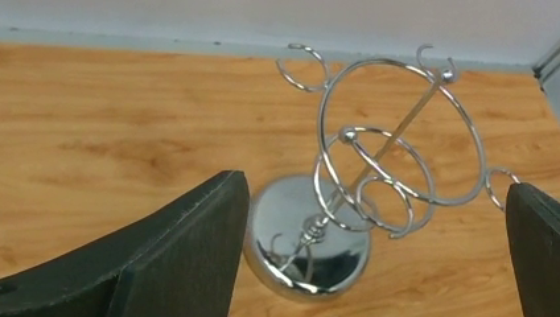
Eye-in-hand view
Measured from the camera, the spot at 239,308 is 23.0 inches away.
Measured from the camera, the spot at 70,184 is 23.3 inches away.
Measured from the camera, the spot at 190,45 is 29.0 inches away.
